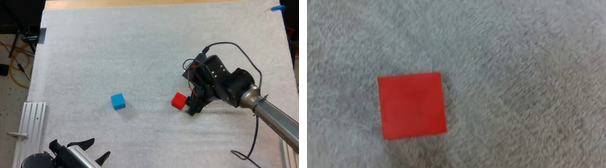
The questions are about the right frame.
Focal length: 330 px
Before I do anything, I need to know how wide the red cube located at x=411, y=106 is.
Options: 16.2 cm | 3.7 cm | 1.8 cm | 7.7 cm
3.7 cm
